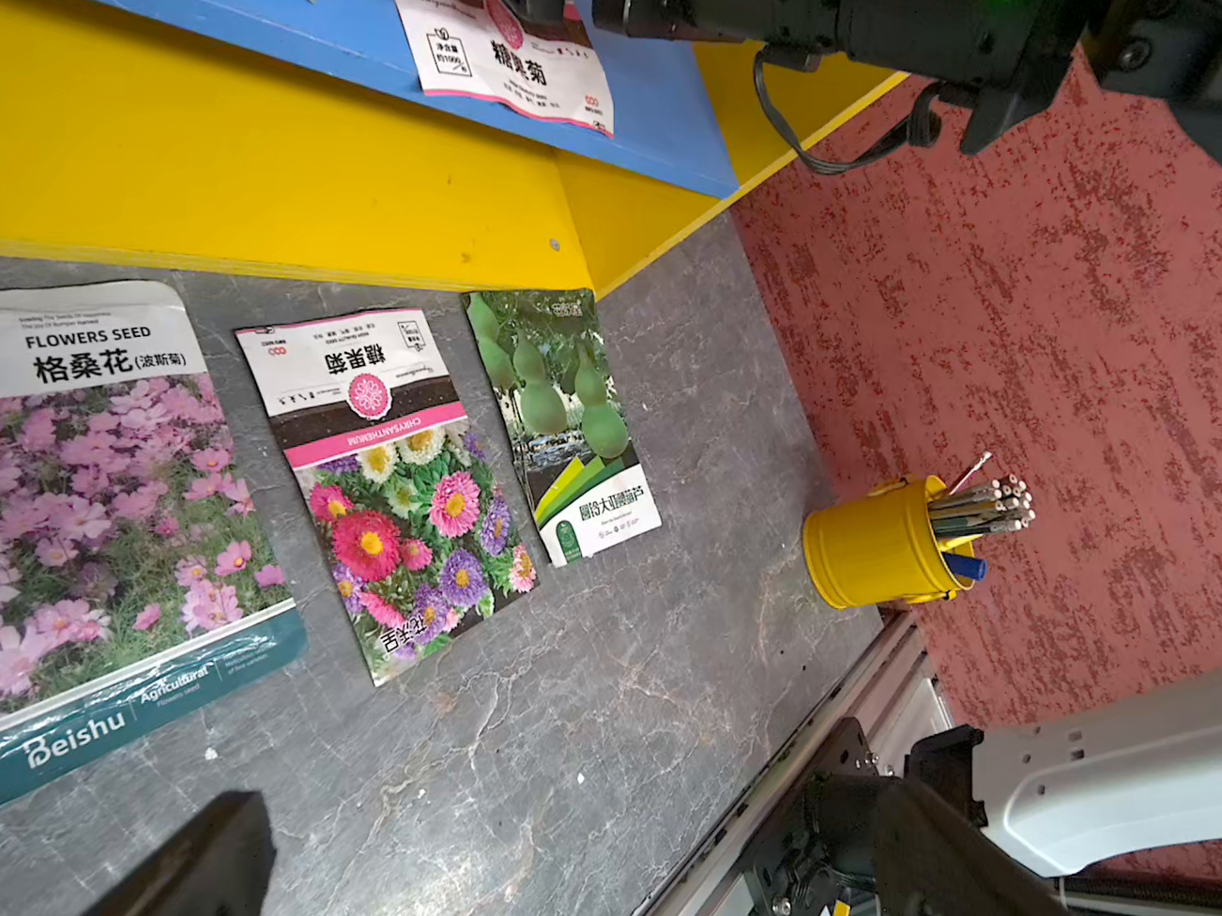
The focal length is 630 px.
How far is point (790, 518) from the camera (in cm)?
60.6
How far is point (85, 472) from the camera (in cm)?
24.6
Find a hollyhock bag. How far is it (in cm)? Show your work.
Location: (35, 405)
Edge pixels: (3, 291), (144, 733)
Size in pixels = sqrt((144 - 3)**2 + (733 - 291)**2) = 464 px
True size ~ 16.8 cm
Depth = focal length * true size / size in pixels = 630 * 16.8 / 464 = 22.8 cm
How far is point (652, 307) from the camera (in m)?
0.553
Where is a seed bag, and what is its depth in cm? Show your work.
Location: (429, 562)
Edge pixels: (331, 319), (457, 632)
Size in pixels = sqrt((457 - 331)**2 + (632 - 319)**2) = 337 px
True size ~ 17.0 cm
Depth = focal length * true size / size in pixels = 630 * 17.0 / 337 = 31.8 cm
